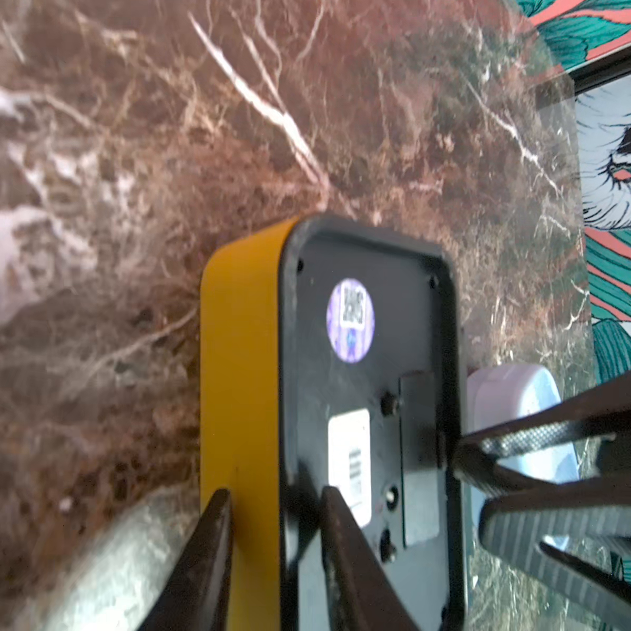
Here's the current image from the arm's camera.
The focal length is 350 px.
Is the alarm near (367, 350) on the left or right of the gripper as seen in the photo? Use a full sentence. From the hand's current position, the alarm is to the right.
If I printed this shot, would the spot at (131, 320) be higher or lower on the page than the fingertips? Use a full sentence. The spot at (131, 320) is higher in the shot.
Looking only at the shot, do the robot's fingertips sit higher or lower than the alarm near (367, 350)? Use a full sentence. The robot's fingertips are lower in the shot.
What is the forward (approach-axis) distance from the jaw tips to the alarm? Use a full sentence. The alarm lies ahead of the gripper tips, along the gripper axis, by 0.031 m.
